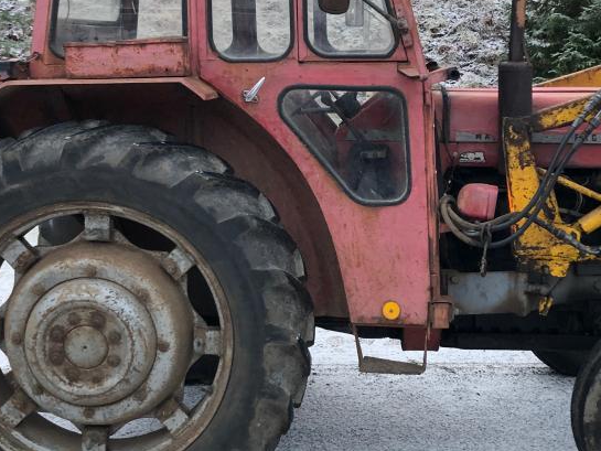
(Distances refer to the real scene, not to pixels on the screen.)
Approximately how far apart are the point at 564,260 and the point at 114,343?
1.77 m

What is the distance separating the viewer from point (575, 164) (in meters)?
3.61

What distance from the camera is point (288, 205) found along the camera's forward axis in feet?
11.3

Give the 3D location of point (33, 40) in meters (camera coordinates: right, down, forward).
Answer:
(-1.04, -0.73, 3.42)

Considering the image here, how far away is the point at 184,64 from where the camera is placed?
3.21m

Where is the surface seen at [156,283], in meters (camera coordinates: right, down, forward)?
(-0.53, 0.21, 3.24)

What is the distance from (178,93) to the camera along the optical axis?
3326 mm

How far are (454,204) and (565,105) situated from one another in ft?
2.00

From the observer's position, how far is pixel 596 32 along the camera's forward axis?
9531 millimetres

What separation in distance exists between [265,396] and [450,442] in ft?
3.78

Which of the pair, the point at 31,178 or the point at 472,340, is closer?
the point at 31,178

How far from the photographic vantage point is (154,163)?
3080mm

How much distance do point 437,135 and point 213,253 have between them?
1161mm

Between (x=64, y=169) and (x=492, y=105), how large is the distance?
1775 mm

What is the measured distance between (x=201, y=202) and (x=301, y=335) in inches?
23.4

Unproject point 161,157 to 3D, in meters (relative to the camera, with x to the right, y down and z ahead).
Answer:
(-0.49, -0.25, 3.09)

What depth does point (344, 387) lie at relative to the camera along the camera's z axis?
4.55 m

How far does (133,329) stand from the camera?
3228 mm

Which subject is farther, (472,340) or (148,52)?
(472,340)

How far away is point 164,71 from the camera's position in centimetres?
322
